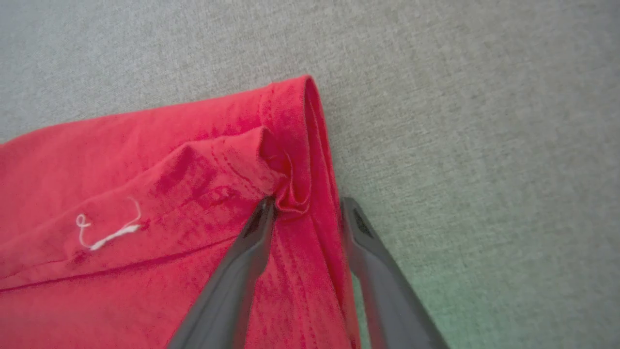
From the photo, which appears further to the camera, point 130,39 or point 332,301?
point 130,39

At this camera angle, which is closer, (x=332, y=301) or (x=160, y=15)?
(x=332, y=301)

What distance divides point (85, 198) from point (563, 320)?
0.680ft

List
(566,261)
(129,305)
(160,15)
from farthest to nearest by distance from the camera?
(160,15), (129,305), (566,261)

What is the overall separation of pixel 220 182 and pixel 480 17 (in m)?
0.13

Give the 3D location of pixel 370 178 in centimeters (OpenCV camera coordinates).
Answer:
(2.5, 0.2, 9.7)

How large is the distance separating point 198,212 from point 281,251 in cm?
3.9

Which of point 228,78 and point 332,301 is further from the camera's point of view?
point 228,78

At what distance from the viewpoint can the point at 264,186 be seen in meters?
0.10

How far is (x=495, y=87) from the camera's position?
0.09 metres

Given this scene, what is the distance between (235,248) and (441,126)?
90 mm

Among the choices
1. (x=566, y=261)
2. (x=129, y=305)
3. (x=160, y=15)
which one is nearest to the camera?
(x=566, y=261)

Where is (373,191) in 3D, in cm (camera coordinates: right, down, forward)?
(2.6, 0.7, 9.7)

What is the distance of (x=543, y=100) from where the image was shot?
0.297 ft

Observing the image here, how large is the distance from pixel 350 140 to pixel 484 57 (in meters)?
0.07

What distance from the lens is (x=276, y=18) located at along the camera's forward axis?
0.12 metres

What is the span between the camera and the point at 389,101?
0.328 feet

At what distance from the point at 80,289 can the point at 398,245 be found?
0.487 ft

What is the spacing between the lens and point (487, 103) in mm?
94

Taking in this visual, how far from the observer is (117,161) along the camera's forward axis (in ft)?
0.36

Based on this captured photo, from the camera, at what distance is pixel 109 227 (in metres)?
0.10

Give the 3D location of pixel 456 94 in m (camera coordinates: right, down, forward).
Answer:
(0.060, -0.032, 0.096)

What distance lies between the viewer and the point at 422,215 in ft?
0.30
